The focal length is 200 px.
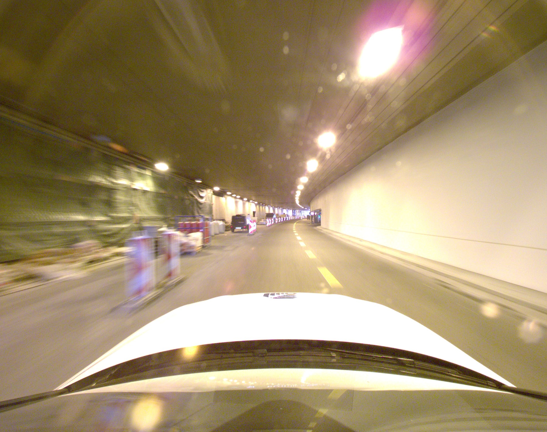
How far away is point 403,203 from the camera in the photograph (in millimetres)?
7651

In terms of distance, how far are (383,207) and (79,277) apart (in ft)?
35.3

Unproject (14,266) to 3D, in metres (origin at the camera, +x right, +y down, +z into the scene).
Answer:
(-6.63, 1.29, 5.17)

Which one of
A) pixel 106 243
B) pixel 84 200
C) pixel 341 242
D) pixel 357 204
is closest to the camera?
pixel 84 200

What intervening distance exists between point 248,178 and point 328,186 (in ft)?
28.5

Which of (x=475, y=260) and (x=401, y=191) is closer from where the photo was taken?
(x=475, y=260)

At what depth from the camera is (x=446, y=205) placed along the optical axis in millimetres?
5664

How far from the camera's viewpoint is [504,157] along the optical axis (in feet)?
13.7

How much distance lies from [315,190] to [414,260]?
730 inches

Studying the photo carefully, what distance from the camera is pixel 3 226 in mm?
5281

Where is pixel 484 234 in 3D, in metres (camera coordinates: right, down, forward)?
(4.71, 0.44, 4.65)

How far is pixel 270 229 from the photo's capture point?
23.7m

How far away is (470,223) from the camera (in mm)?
4975

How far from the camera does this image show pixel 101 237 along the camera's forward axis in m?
8.05

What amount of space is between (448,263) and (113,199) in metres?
12.3

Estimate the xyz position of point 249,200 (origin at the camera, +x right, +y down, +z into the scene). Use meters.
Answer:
(-5.10, -2.63, 37.97)

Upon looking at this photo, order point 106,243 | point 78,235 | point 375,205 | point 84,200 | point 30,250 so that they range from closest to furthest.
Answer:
point 30,250 < point 78,235 < point 84,200 < point 106,243 < point 375,205

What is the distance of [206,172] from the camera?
1357cm

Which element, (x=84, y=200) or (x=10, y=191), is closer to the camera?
(x=10, y=191)

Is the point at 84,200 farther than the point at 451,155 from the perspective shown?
Yes

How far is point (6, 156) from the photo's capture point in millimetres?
5351

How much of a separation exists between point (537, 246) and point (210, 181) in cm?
1710

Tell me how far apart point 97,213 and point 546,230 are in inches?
498
